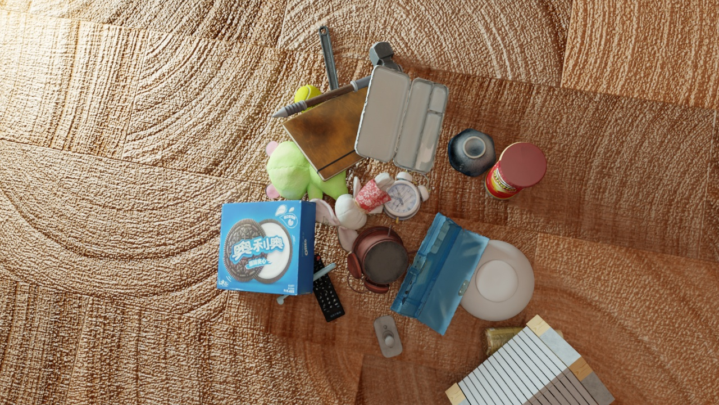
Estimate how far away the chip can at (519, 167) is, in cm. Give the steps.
Edges: (484, 186), (544, 154)
Physical size across the line of sight ≈ 13.9 cm
Size in pixels = √((544 − 484)² + (186 − 154)²) = 68 px
Focal length ≈ 520 px
Distance = focal length × physical size / size in pixels = 520 × 13.9 / 68 = 106.3 cm
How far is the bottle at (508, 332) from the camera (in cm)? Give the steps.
Edges: (485, 351), (563, 333)
Physical size across the line of sight ≈ 16.9 cm
Size in pixels = √((563 − 485)² + (351 − 333)²) = 80 px
Distance = focal length × physical size / size in pixels = 520 × 16.9 / 80 = 109.8 cm
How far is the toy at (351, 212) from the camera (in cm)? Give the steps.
Edges: (329, 225), (383, 173)
Physical size across the line of sight ≈ 16.4 cm
Size in pixels = √((383 − 329)² + (225 − 173)²) = 75 px
Distance = focal length × physical size / size in pixels = 520 × 16.4 / 75 = 113.7 cm
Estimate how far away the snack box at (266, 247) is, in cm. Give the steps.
Edges: (219, 247), (314, 247)
Physical size across the line of sight ≈ 20.7 cm
Size in pixels = 314 − 219 = 95 px
Distance = focal length × physical size / size in pixels = 520 × 20.7 / 95 = 113.3 cm
